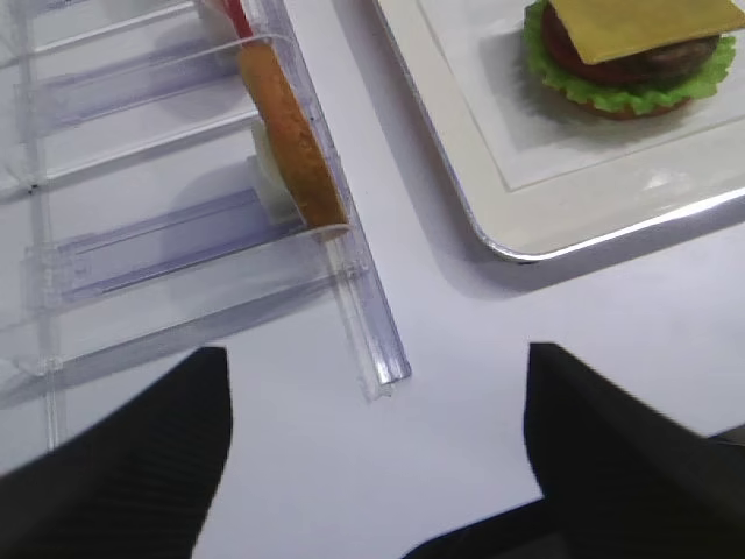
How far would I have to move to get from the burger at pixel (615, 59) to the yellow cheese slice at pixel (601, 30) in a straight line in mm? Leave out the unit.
17
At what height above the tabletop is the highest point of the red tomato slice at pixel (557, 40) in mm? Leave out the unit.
39
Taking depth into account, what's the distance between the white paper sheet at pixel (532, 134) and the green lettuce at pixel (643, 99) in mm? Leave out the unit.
59
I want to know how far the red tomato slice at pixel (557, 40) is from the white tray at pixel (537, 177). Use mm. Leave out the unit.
77
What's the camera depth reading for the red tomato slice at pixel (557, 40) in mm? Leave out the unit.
320
